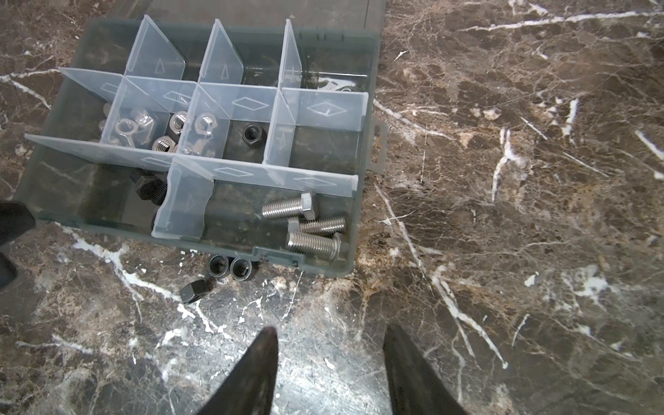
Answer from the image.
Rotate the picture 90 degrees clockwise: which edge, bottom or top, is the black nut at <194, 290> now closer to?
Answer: top
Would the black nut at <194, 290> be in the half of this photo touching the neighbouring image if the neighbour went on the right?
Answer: no
